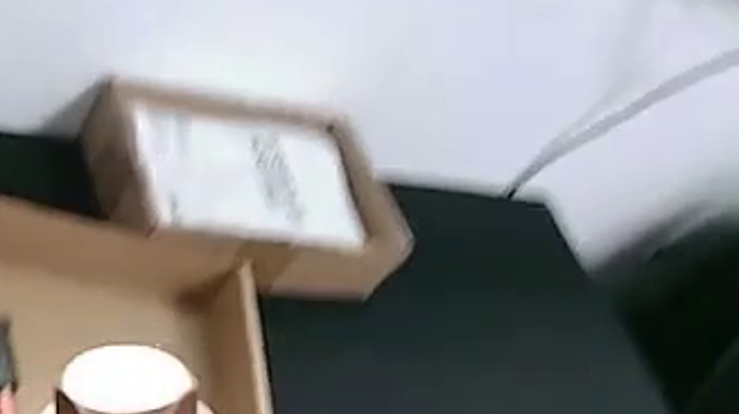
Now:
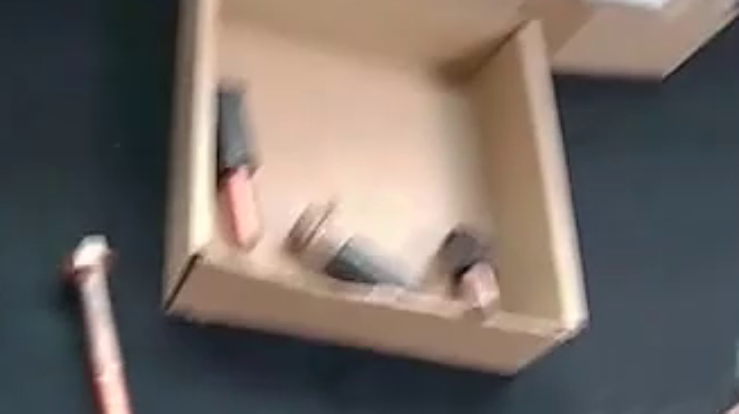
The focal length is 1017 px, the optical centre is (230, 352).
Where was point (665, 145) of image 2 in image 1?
[362, 355]
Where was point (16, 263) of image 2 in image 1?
out of view
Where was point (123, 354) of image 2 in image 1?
out of view
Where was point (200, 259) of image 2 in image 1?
out of view
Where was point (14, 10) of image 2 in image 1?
out of view
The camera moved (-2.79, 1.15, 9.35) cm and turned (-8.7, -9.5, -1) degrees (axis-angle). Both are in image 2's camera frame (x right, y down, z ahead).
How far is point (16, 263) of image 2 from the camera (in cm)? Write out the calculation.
Same point in image 1: out of view, so can't triangulate
Estimated depth ≈ 35.7 cm
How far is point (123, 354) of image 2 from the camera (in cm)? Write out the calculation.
Same point in image 1: out of view, so can't triangulate
Estimated depth ≈ 35.0 cm
